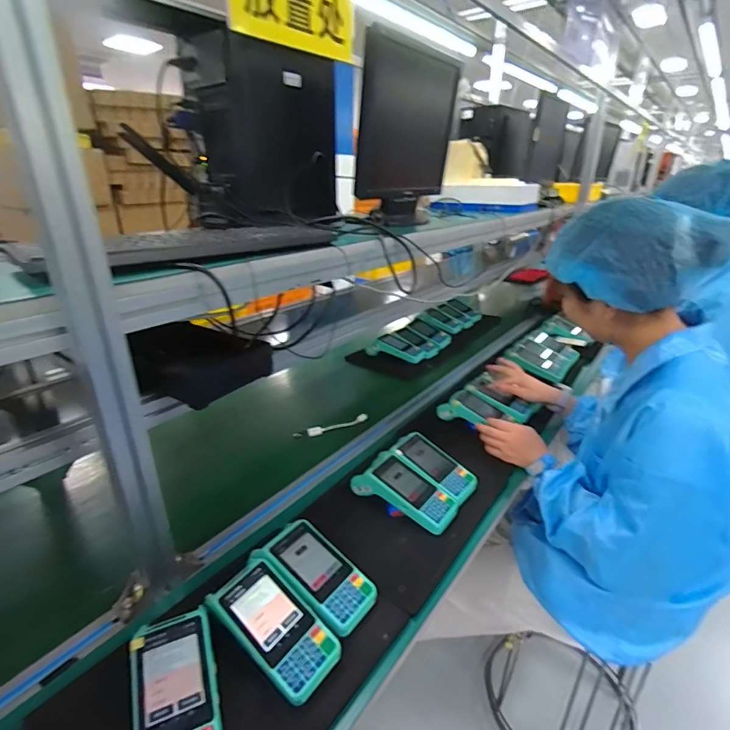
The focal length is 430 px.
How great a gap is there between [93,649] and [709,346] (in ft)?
3.245

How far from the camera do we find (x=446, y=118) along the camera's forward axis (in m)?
1.128

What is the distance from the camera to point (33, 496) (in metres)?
0.818

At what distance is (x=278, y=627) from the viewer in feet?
1.649

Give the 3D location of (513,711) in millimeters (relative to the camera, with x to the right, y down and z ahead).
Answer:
(386, 897, 1115)

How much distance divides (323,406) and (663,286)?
1.002m

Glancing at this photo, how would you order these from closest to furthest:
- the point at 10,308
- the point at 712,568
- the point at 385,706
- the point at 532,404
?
1. the point at 10,308
2. the point at 712,568
3. the point at 532,404
4. the point at 385,706

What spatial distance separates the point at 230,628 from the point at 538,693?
101.1 centimetres

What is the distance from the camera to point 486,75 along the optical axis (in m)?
2.019

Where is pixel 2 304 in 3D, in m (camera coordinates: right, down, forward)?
(-0.360, -0.060, 0.428)

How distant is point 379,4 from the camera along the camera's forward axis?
1650 millimetres

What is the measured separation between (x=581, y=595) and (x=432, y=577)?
1.083 feet

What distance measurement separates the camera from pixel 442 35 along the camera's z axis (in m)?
1.888

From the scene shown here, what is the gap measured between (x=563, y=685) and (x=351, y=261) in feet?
3.875

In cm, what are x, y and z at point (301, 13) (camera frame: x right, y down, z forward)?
(-7.7, -42.7, 52.3)

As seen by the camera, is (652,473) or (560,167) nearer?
(652,473)

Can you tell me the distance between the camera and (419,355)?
52.27 inches

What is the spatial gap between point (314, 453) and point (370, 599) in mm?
436

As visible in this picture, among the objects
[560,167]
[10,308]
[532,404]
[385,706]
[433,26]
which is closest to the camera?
[10,308]

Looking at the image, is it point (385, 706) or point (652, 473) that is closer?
point (652, 473)

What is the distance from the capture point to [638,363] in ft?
2.278

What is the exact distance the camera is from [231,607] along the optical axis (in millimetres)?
513

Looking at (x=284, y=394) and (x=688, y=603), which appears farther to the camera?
(x=284, y=394)
